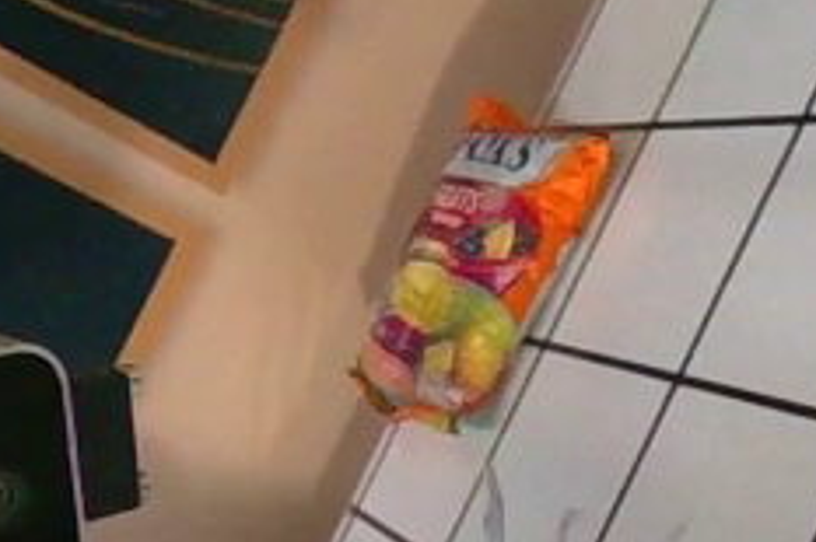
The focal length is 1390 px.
- estimated depth of the snack packet: 575 millimeters
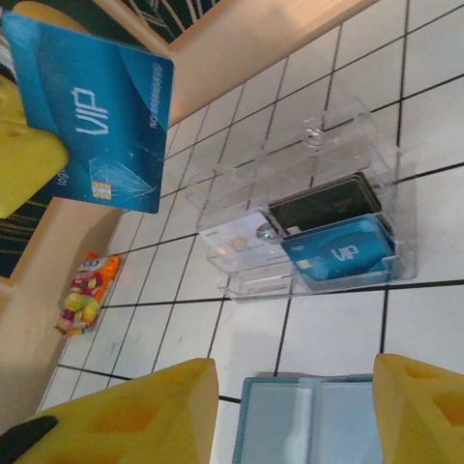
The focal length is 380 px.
- estimated depth of the black card at (324, 203): 291 millimeters
